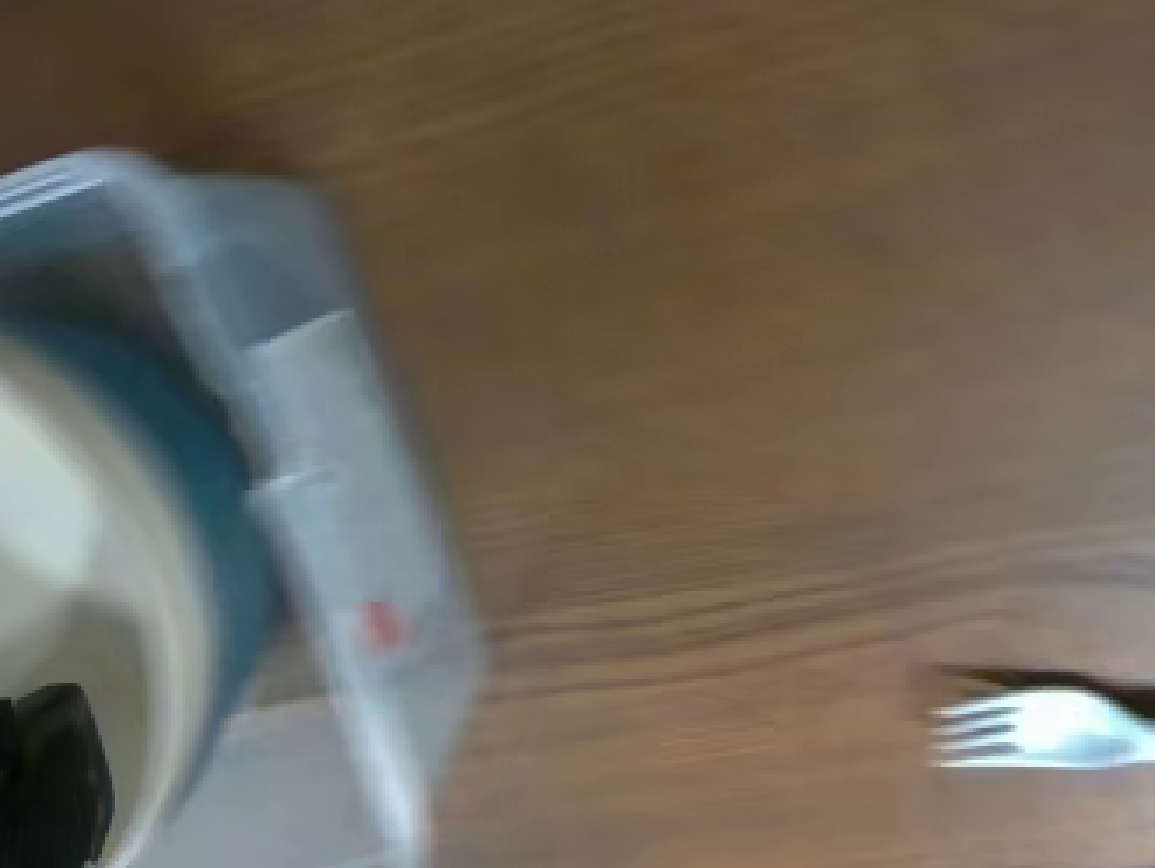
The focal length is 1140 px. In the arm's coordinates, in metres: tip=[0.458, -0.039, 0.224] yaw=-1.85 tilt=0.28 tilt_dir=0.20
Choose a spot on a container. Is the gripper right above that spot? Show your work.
Container: at (183, 260)
Going straight down, the gripper lands at: (764, 310)
Gap right in the image ≈ -0.118 m
Gap up in the image ≈ 0.022 m
Image right, in the arm's axes = (cos(yaw), sin(yaw)) = (cos(-1.85), sin(-1.85)) = (-0.276, -0.961)
Image up, in the arm's axes = (-sin(yaw), cos(yaw)) = (0.961, -0.276)
Move = gap right × image right + gap up × image up = -0.118 × (-0.276, -0.961) + 0.022 × (0.961, -0.276) = (0.054, 0.107) m
Goal = tip + move = (0.458, -0.039) + (0.054, 0.107) = (0.512, 0.068) m
Length of the move = √(0.054² + 0.107²) = 0.120 m
Lined up (within 0.02 m)? 0.120 ≥ 0.02, so no
